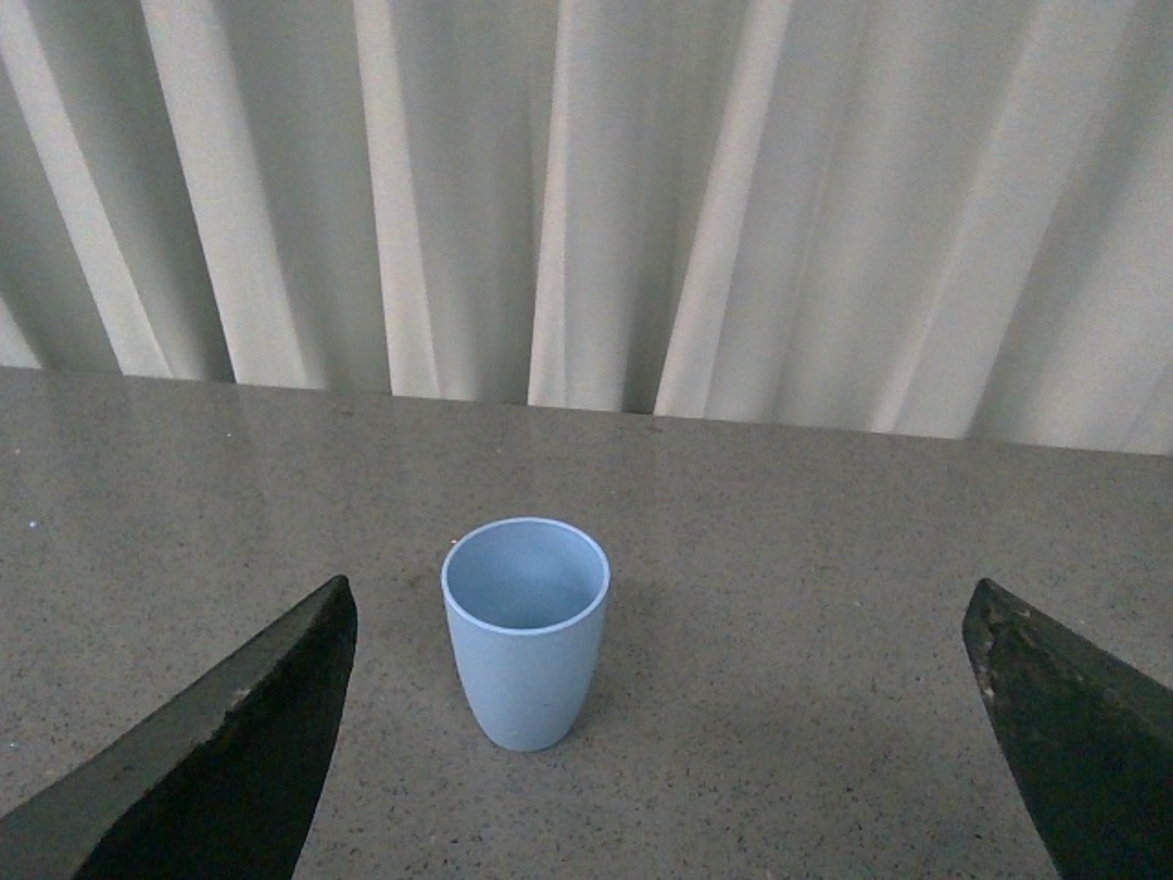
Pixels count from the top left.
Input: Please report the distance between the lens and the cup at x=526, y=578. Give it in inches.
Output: The cup at x=526, y=578 lies at roughly 15.3 in from the camera.
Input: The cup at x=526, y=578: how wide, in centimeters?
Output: The cup at x=526, y=578 is roughly 6.7 cm across.
